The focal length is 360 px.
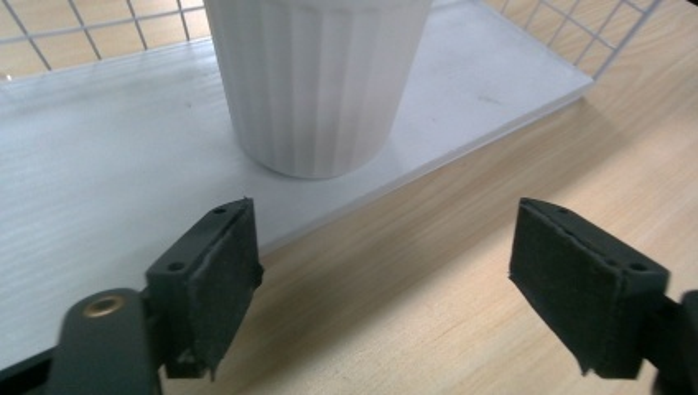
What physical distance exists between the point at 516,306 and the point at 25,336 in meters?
0.194

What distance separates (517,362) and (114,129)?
0.217 metres

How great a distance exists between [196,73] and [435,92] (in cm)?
14.4

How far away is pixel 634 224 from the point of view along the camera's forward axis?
8.12 inches

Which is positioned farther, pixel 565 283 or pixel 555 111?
pixel 555 111

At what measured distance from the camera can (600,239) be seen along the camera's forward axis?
0.076m

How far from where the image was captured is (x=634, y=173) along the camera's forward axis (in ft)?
0.759

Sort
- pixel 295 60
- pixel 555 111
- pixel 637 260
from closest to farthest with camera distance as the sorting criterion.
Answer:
1. pixel 637 260
2. pixel 295 60
3. pixel 555 111

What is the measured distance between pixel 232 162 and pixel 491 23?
0.780 feet

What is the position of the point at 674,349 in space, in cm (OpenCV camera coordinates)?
(5.6, 2.6, 6.1)

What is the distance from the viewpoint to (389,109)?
154 mm

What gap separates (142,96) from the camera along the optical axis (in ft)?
0.623

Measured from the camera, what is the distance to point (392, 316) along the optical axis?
0.156 meters

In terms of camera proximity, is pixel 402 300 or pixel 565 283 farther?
pixel 402 300

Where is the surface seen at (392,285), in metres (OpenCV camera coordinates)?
(0.020, 0.040, 0.164)

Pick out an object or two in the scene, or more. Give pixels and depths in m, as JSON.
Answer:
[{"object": "cup", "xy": [318, 81], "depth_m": 0.121}]

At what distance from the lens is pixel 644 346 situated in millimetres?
66

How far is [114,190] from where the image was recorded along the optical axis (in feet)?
0.515
